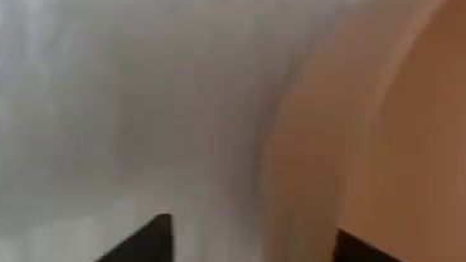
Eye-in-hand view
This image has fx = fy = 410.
My fingers need to get to the orange bowl at (459,122). Left or right, up or down, forward or back, by how much each, in centimetres?
=> right: 9.4, then up: 1.6, then forward: 6.2
